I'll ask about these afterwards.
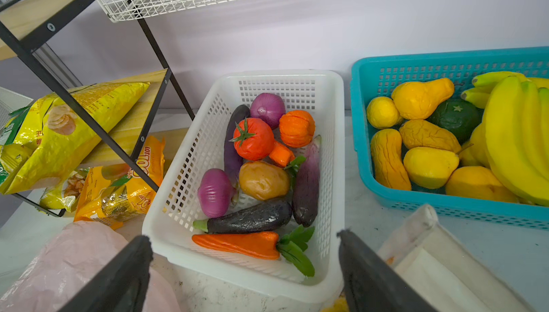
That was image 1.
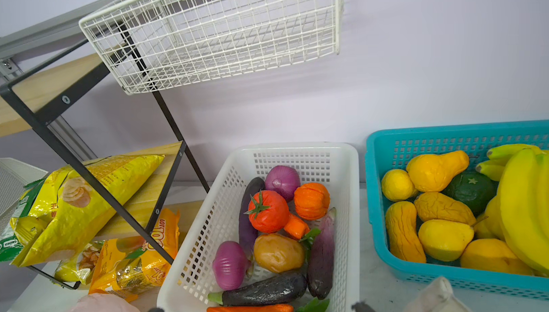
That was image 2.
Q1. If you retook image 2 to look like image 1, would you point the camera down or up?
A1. Down.

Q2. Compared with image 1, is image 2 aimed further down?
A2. No.

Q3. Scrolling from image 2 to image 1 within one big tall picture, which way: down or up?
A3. Down.

